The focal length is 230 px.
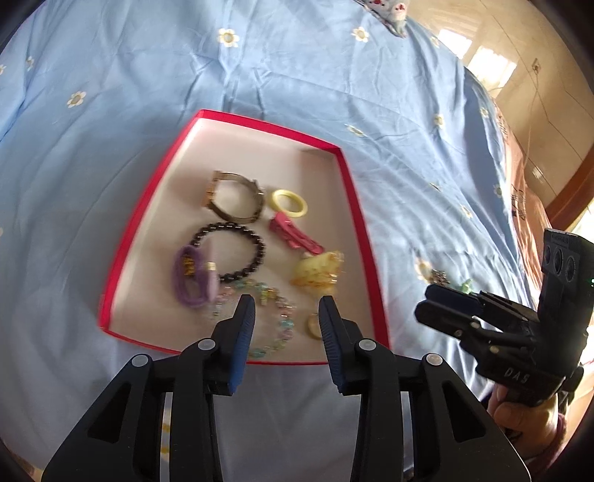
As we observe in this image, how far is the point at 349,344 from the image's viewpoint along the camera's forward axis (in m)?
0.078

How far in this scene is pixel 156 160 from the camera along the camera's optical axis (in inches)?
8.52

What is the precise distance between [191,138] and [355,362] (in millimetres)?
291

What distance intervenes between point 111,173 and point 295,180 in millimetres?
223

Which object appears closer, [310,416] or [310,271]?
[310,416]

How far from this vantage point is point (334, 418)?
13.4cm

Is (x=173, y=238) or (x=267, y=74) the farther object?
(x=267, y=74)

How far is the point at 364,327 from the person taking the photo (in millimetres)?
187

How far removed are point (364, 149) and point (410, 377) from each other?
0.392 m

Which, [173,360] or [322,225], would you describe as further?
[322,225]

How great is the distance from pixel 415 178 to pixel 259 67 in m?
0.380

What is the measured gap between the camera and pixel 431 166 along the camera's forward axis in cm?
47.8

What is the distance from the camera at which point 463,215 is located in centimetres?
36.8

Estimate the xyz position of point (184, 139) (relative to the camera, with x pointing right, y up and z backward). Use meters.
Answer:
(-0.119, 0.122, -0.228)

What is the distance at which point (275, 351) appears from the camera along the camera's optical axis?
0.156 m

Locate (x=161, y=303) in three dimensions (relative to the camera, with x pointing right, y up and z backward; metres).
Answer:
(-0.092, -0.044, -0.146)

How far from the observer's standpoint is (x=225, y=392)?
63mm

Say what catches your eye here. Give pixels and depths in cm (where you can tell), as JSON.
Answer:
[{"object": "purple band", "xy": [193, 278]}, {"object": "red tray", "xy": [352, 208], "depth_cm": 25.7}, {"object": "small gold ring", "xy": [314, 326]}, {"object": "pink clip", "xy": [295, 233], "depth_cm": 21.6}, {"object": "black bracelet", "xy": [238, 251]}, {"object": "yellow ring", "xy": [289, 203]}]
